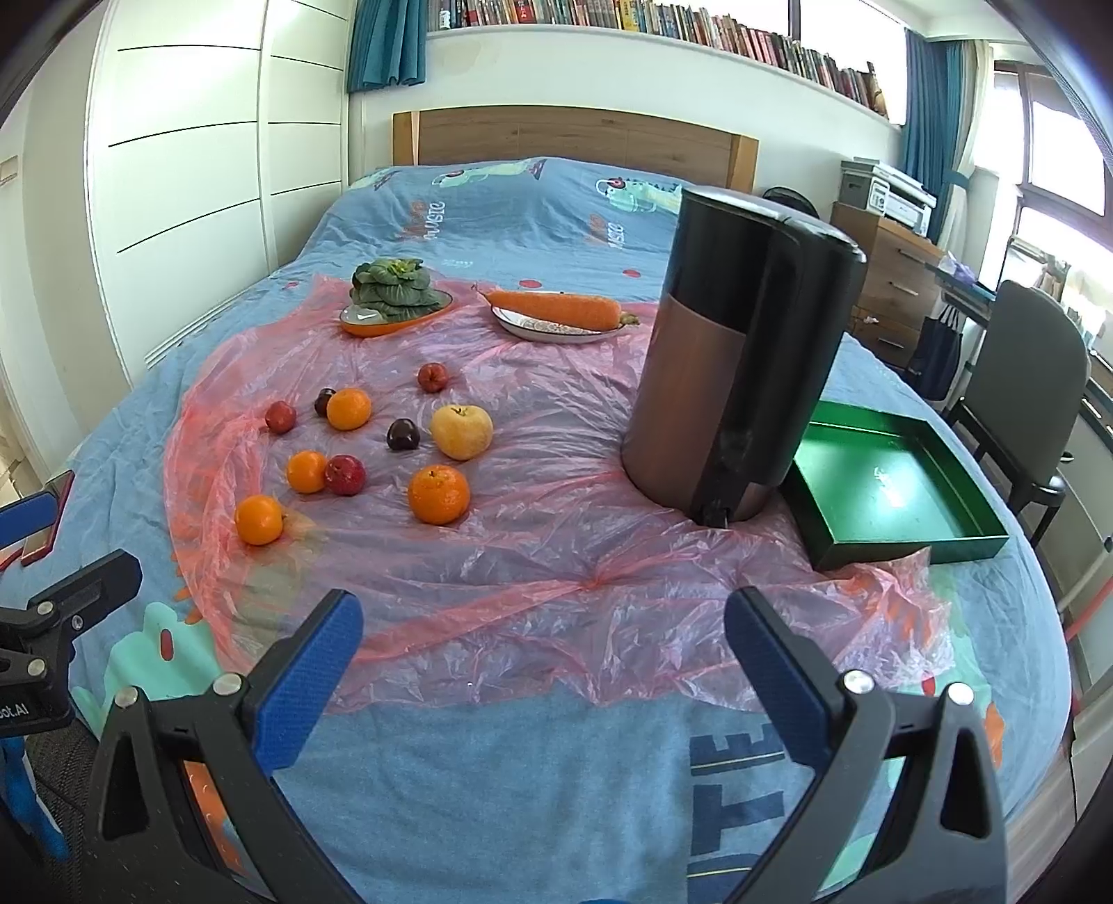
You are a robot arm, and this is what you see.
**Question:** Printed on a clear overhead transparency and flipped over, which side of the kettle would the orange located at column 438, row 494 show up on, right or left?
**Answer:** Right

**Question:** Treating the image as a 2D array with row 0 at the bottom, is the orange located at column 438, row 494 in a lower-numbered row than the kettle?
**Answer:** Yes

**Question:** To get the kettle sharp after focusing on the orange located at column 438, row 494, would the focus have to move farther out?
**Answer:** No

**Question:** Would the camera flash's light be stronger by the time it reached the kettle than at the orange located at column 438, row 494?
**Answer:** Yes

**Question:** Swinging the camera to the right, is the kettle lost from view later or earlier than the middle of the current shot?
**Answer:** Later

